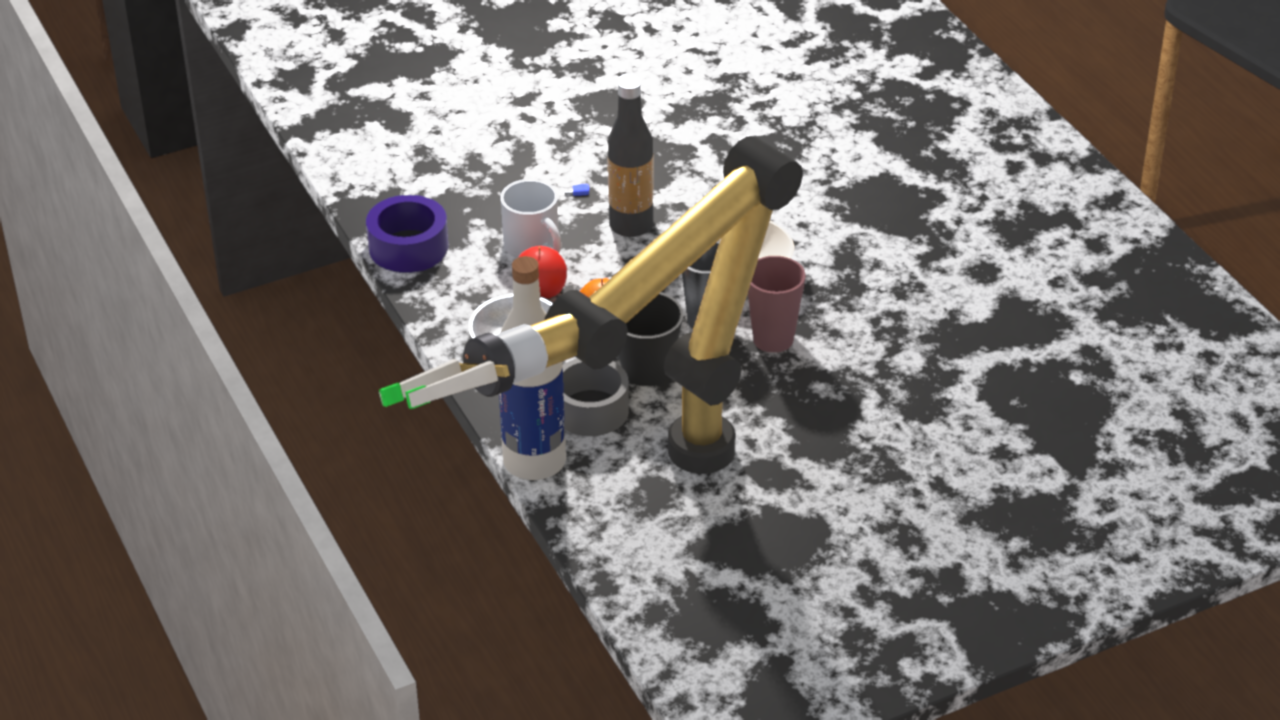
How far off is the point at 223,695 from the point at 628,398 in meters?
0.701

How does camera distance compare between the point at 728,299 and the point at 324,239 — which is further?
the point at 324,239

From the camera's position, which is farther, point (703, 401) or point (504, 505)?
point (504, 505)

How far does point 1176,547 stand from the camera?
293.5 centimetres

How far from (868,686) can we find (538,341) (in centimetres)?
53.2

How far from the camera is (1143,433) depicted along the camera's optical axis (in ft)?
10.106

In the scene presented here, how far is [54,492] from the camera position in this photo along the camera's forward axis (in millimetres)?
3880

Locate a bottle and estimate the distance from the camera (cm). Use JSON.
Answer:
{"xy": [532, 397], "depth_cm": 293.9}

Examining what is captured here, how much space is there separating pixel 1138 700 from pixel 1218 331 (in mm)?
611

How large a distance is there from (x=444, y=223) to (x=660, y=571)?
651 millimetres

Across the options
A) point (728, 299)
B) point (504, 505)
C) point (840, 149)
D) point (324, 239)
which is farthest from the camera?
point (324, 239)

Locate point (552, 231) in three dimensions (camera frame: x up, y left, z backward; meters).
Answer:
(0.167, 0.113, -3.285)

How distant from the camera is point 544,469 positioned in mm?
3019

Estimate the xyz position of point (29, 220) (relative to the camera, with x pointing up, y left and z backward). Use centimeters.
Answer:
(20.1, 88.0, -365.3)

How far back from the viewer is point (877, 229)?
11.097 feet

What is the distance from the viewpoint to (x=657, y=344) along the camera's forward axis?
10.146 feet

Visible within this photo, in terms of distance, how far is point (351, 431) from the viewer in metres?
3.978

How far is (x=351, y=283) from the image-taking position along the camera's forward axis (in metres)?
4.251
